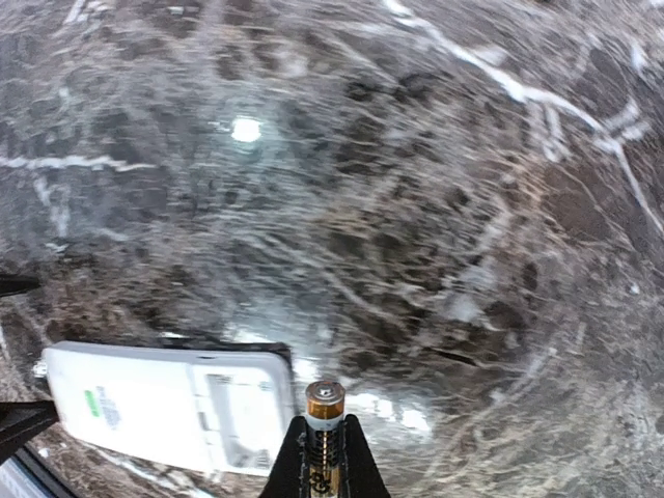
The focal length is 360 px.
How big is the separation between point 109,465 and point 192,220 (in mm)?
167

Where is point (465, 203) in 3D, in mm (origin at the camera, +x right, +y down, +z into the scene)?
(50, -16, 117)

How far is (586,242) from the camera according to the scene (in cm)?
10.9

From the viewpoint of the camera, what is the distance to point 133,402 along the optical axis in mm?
132

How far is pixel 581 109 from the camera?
105 mm

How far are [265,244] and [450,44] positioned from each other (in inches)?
4.12

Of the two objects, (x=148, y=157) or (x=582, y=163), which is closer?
(x=582, y=163)

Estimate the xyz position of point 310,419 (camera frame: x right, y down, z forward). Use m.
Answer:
(-0.003, 0.044, 0.086)

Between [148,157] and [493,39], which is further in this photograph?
[148,157]

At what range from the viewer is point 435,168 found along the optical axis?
0.388 feet

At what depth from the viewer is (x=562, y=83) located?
0.345ft

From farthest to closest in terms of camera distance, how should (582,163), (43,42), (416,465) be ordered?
(43,42)
(416,465)
(582,163)

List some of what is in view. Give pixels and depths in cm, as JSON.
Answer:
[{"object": "battery", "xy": [325, 406], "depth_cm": 8.5}]

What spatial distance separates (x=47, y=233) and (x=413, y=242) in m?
0.19

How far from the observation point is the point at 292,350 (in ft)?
0.44

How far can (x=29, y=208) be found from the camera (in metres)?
0.16

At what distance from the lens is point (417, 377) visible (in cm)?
12.5

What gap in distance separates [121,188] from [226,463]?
0.427 ft
